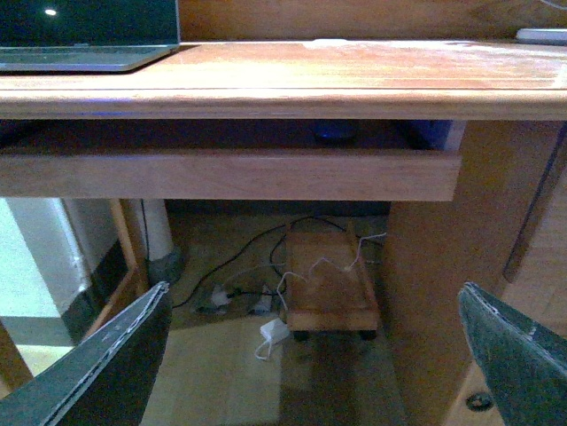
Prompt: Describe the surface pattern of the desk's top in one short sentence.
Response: It has a light brown wood-grain pattern.

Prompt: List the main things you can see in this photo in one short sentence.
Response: A wooden desk with a dark laptop on it, a low wooden stand on wheels, several cables on the floor, and two dark gripper fingers.

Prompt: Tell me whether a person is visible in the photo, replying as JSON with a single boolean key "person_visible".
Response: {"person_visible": false}

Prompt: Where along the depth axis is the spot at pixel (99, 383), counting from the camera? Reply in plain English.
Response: The z-distance from the camera to the spot at pixel (99, 383) is 68 millimeters.

